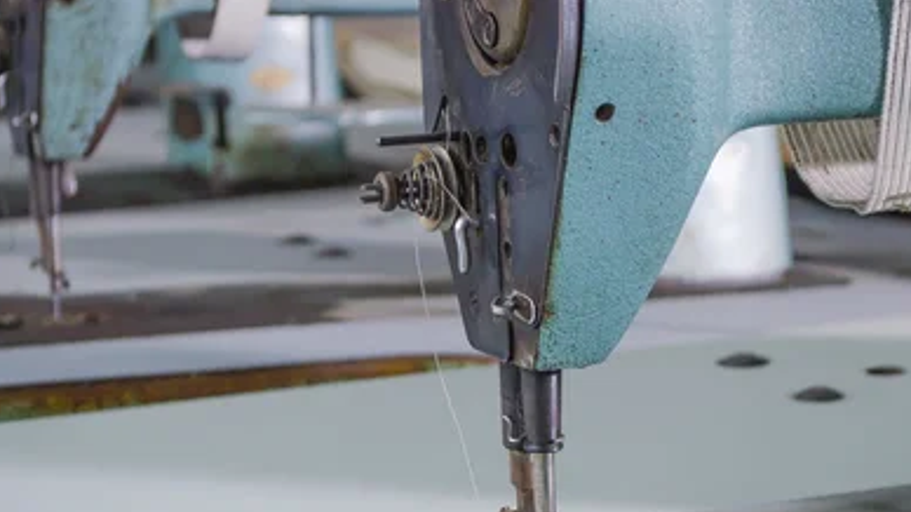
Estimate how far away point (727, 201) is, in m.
2.799
